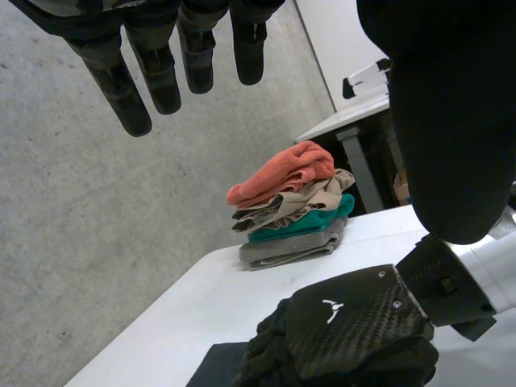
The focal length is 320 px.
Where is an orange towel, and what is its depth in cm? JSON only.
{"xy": [303, 163], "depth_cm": 61.2}
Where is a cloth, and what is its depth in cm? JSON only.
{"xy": [316, 222], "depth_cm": 58.3}
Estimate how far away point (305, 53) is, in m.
2.382
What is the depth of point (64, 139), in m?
0.693
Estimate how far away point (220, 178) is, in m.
1.124
